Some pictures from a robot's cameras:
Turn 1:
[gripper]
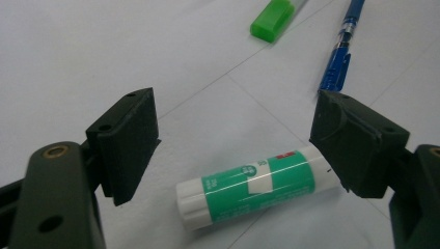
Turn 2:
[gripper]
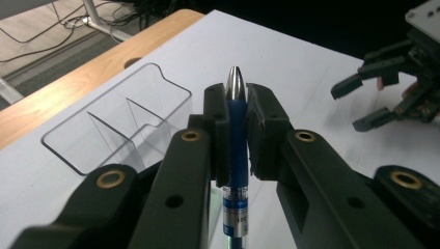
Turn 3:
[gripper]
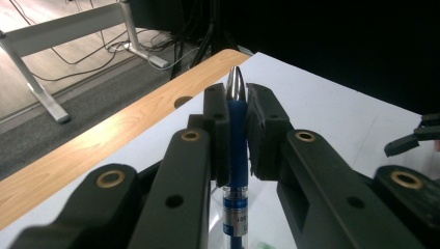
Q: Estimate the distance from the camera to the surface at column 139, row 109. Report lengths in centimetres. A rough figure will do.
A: 45
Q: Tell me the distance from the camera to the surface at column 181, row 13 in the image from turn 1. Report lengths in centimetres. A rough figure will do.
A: 22
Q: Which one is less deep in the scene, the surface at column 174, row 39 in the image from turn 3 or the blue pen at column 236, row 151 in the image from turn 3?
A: blue pen at column 236, row 151 in the image from turn 3
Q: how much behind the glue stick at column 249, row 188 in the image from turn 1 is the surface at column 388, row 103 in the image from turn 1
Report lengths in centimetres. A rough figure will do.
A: 5
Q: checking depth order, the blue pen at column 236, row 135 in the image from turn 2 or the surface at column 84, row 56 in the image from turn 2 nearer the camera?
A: blue pen at column 236, row 135 in the image from turn 2
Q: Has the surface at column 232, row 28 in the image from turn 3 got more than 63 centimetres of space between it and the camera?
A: yes
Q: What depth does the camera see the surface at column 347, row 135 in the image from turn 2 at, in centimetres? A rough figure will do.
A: 32
